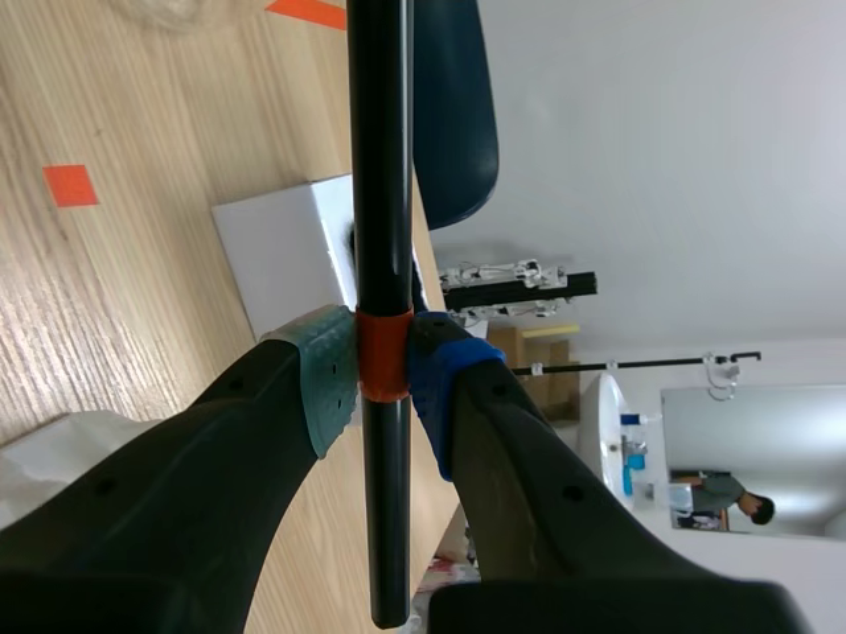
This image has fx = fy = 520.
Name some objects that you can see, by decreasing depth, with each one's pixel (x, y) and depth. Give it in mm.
- wall mirror: [762, 460]; 2611 mm
- white sink: [602, 404]; 2207 mm
- dark blue chair: [455, 143]; 619 mm
- white box: [288, 254]; 302 mm
- white plastic bag: [38, 465]; 205 mm

